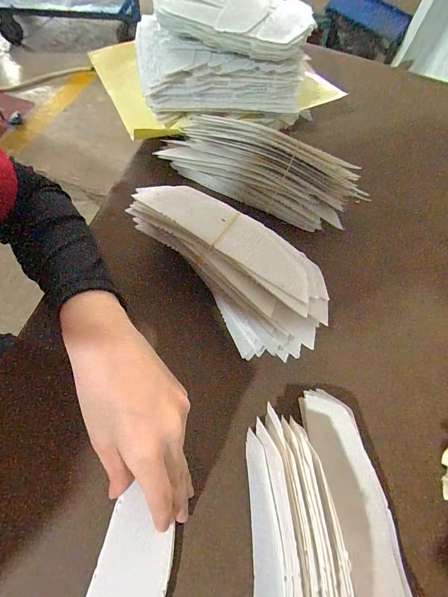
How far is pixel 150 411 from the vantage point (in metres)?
0.213

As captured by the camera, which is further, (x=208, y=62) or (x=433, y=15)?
(x=433, y=15)

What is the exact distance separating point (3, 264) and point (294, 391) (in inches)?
45.42

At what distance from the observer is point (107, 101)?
1344 mm

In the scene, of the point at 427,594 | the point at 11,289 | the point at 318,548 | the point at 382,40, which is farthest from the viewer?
the point at 382,40

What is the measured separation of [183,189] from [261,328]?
0.160 m

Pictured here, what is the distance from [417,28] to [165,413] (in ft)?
6.275

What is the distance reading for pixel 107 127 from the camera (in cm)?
138.0

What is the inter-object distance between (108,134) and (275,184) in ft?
4.262

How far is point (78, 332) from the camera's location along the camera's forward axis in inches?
9.31

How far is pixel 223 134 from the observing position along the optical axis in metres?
0.376

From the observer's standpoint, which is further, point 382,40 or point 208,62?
point 382,40

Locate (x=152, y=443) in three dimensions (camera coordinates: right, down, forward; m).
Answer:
(-0.046, 0.092, 0.207)

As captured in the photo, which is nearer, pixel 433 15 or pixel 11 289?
pixel 11 289

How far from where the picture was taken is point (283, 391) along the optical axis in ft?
1.039

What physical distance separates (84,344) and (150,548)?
15.9 centimetres

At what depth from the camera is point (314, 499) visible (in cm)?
22.4

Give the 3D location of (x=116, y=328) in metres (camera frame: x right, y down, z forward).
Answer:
(-0.081, 0.023, 0.244)

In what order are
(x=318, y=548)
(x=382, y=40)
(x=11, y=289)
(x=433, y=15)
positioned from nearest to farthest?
(x=318, y=548) → (x=11, y=289) → (x=433, y=15) → (x=382, y=40)

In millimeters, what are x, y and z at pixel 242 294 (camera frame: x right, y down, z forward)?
(17, -3, 289)

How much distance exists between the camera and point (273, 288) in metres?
0.286

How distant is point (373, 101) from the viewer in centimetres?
53.1

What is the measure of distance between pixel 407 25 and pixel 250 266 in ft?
5.751
